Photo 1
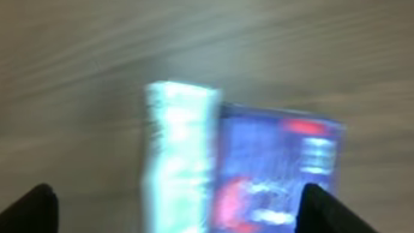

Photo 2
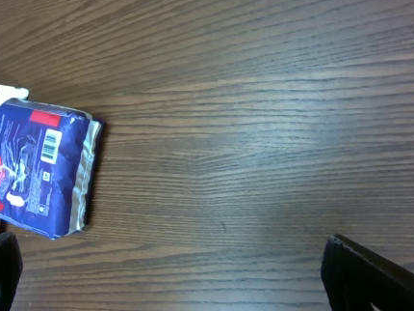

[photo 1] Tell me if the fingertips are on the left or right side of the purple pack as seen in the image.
left
